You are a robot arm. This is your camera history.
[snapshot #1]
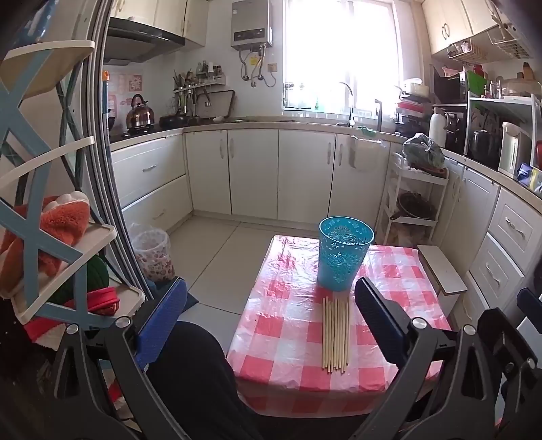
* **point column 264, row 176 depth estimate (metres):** 1.448
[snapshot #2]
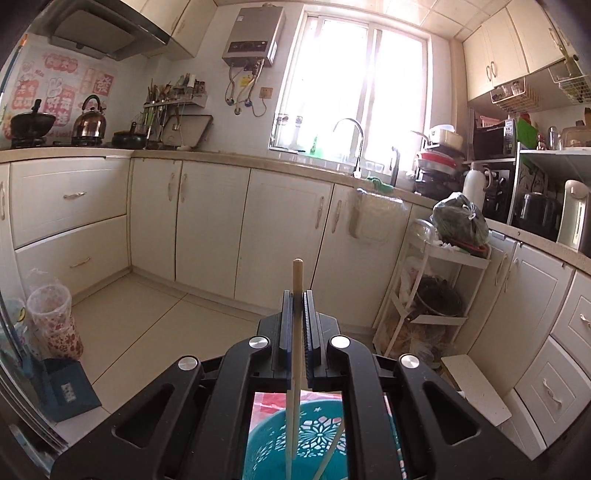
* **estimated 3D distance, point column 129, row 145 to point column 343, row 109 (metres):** 1.459
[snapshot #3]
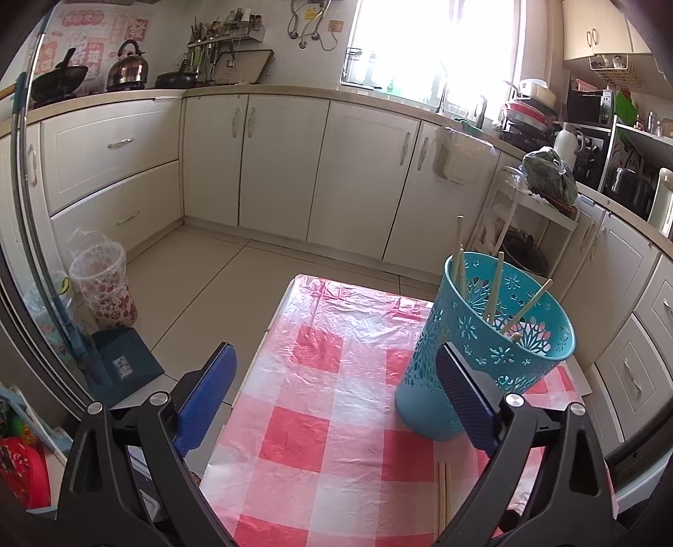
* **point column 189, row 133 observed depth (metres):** 1.008
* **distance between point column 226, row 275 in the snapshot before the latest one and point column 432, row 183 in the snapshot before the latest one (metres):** 1.304
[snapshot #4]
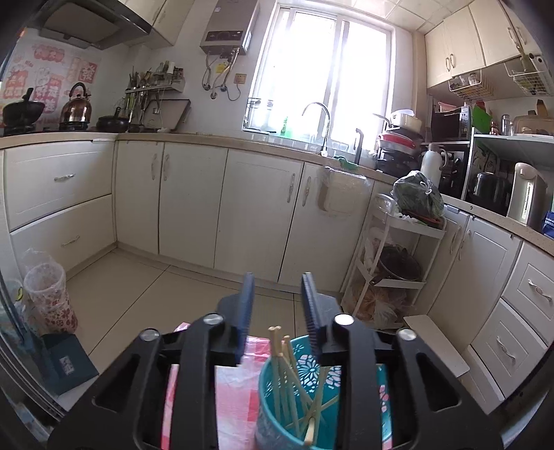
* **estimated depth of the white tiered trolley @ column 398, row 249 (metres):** 0.983
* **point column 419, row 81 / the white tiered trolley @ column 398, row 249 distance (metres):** 1.418
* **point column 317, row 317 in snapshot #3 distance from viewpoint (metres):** 0.330
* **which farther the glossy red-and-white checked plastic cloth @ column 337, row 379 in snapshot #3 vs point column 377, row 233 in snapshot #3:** point column 377, row 233 in snapshot #3
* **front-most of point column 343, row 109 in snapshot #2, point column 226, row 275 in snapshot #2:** point column 226, row 275 in snapshot #2
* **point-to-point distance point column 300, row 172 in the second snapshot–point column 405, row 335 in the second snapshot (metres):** 0.832
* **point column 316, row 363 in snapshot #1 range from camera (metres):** 0.322
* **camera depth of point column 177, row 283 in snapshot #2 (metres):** 1.173
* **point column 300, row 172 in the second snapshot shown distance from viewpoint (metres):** 0.946
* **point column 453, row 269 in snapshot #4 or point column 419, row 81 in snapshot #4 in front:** point column 453, row 269 in snapshot #4
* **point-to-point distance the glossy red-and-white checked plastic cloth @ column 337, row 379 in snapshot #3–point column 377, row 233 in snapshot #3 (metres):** 0.960
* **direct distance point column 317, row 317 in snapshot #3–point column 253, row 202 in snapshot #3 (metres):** 1.008
